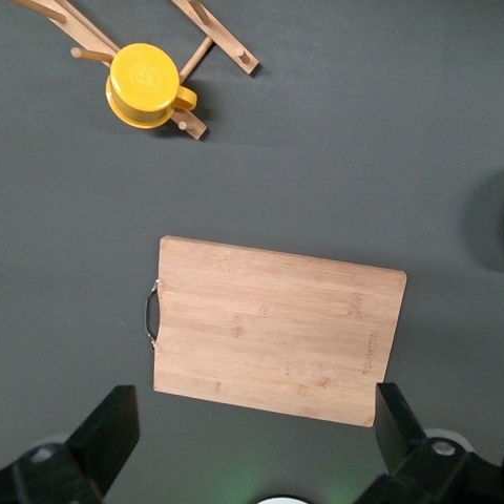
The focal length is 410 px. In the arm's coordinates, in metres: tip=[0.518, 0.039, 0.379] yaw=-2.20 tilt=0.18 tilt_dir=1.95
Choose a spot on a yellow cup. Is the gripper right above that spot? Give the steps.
Yellow cup: pixel (144, 83)
Where the gripper would land: (303, 235)
Error right in the image ≈ -0.152 m
Error up in the image ≈ 0.175 m
Image right, in the arm's axes = (cos(yaw), sin(yaw)) = (cos(-2.20), sin(-2.20)) = (-0.589, -0.808)
Image up, in the arm's axes = (-sin(yaw), cos(yaw)) = (0.808, -0.589)
Move = error right × image right + error up × image up = -0.152 × (-0.589, -0.808) + 0.175 × (0.808, -0.589) = (0.231, 0.020) m
Goal = tip + move = (0.518, 0.039) + (0.231, 0.020) = (0.749, 0.059) m
Length of the move = √(0.231² + 0.020²) = 0.232 m
Lined up (within 0.02 m)? 0.232 ≥ 0.02, so no
